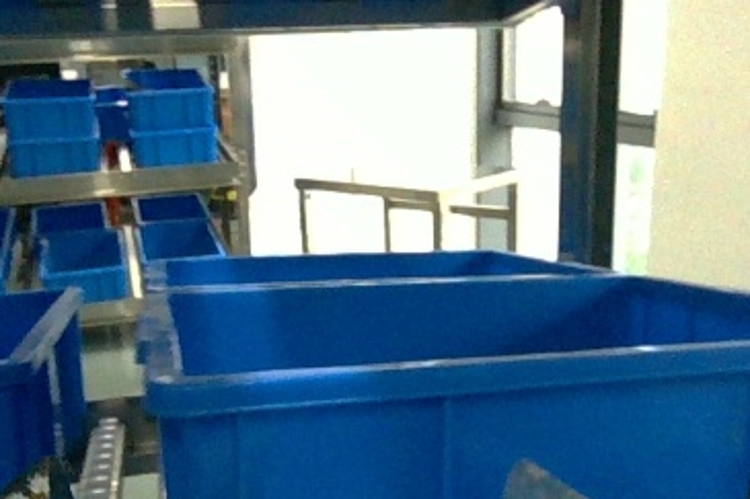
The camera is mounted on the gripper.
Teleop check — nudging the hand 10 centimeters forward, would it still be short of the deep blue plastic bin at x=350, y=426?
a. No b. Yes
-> b
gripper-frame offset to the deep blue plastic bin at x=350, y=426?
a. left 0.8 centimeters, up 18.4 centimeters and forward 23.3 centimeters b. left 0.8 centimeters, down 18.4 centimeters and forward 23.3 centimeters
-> b
